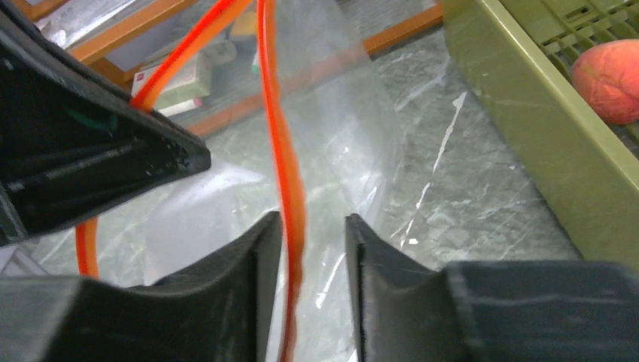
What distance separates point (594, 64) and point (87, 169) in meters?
0.350

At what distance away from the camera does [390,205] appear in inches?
13.66

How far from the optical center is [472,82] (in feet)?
1.070

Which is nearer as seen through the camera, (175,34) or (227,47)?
(227,47)

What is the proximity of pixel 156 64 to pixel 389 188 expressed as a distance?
1.247 ft

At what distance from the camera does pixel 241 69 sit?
477 millimetres

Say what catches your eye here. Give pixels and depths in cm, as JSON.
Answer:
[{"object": "basket wall", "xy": [520, 113], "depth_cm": 23.7}]

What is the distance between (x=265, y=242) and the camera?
114 mm

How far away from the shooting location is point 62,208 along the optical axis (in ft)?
0.419

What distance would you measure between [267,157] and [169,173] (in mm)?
262

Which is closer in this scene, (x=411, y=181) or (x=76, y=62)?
(x=76, y=62)

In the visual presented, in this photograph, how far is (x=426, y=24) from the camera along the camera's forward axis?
0.382 m

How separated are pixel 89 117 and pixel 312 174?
0.901ft

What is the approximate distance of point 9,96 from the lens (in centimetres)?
10.5

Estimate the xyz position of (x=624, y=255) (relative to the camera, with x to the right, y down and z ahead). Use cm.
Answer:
(18.3, 4.6, 19.8)

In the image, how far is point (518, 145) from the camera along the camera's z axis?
0.280m

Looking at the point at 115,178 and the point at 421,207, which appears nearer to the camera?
the point at 115,178

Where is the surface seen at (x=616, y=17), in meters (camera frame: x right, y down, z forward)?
(0.281, -0.156, 0.313)
